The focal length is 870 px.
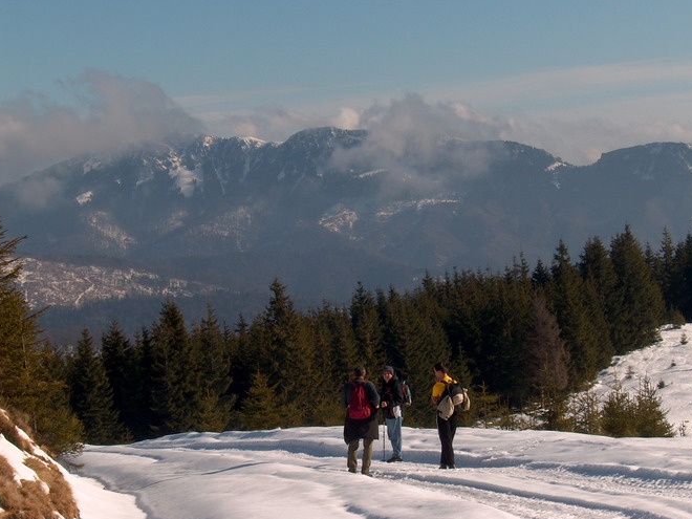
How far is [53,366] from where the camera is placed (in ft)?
196

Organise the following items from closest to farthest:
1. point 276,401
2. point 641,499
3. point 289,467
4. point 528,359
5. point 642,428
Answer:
point 641,499 → point 289,467 → point 642,428 → point 276,401 → point 528,359

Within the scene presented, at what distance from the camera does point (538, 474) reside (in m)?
16.3

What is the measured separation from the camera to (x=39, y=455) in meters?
15.8

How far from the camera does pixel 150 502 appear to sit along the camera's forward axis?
16.0 metres

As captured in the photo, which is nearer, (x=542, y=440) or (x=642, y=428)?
(x=542, y=440)

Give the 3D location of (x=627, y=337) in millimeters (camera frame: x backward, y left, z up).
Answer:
(-75662, -24494, -6754)

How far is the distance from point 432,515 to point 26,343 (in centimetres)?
2071

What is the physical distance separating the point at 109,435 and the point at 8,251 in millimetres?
29494

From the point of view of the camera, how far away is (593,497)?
13.6 meters

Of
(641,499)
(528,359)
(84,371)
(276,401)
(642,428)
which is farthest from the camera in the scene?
(528,359)

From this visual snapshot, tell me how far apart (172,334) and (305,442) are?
33.8m

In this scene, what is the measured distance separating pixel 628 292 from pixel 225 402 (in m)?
40.5

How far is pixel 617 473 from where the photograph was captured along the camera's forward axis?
616 inches

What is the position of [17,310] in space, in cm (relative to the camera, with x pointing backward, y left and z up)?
(-2832, 1067, -167)

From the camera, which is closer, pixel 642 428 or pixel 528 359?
pixel 642 428

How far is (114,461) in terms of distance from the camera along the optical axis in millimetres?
24164

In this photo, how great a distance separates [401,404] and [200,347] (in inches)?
1621

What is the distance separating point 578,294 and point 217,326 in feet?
98.4

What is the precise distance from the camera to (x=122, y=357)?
6101cm

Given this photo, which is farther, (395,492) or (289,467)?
(289,467)

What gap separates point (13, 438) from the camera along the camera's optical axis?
50.8 ft

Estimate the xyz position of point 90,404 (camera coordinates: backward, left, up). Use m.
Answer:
(-55.40, 16.21, -9.19)
